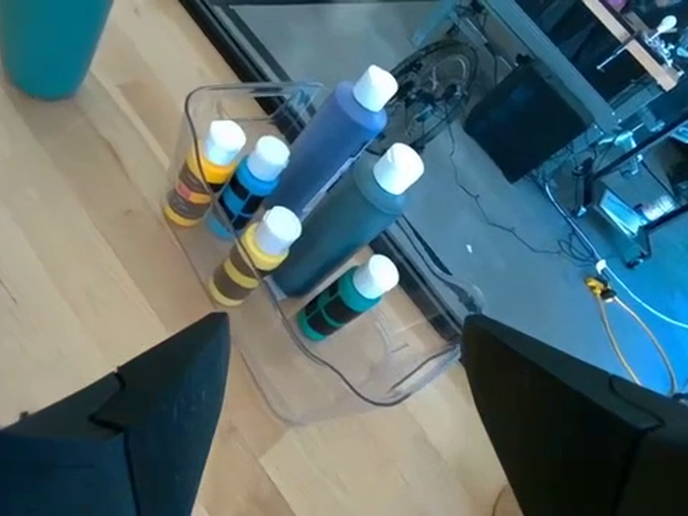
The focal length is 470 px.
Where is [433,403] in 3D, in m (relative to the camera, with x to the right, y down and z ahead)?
(0.083, 0.136, 0.445)

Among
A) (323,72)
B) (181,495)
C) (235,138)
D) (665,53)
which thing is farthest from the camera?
(665,53)

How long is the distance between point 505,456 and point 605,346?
8.671ft

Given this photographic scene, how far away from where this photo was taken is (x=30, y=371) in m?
0.270

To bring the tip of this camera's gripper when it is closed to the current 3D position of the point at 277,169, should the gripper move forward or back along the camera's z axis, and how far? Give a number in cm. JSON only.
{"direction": "forward", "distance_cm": 23.0}

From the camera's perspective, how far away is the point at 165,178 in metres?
0.396

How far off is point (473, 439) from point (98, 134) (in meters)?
0.437

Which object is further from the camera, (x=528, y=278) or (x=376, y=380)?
(x=528, y=278)

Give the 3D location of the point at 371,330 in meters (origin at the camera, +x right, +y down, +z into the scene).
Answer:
(0.026, 0.068, 0.444)

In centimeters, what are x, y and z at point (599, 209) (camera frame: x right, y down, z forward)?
(154.0, -29.2, 292.5)

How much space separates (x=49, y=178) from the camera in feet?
1.100

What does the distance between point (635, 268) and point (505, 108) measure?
1.326m

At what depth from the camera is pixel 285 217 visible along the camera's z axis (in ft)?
1.011

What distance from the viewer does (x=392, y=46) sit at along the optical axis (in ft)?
9.110

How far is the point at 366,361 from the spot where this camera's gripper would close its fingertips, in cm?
32.3

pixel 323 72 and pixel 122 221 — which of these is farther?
pixel 323 72

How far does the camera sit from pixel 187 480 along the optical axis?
3.08 inches

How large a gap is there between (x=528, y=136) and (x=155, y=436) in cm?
283.0

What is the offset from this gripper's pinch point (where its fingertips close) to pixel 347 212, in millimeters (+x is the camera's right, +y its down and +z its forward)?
(0, -49, 219)

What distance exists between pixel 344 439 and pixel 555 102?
8.420 ft

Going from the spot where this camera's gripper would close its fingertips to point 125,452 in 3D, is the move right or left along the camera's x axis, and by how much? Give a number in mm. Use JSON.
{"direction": "left", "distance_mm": 29}

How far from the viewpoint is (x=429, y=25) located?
292.8cm

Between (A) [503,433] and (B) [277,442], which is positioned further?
(B) [277,442]

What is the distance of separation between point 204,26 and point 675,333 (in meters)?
3.217

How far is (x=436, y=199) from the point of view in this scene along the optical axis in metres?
2.193

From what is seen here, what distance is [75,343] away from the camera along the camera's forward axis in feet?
0.959

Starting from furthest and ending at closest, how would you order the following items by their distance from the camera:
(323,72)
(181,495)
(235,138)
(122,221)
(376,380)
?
1. (323,72)
2. (376,380)
3. (122,221)
4. (235,138)
5. (181,495)
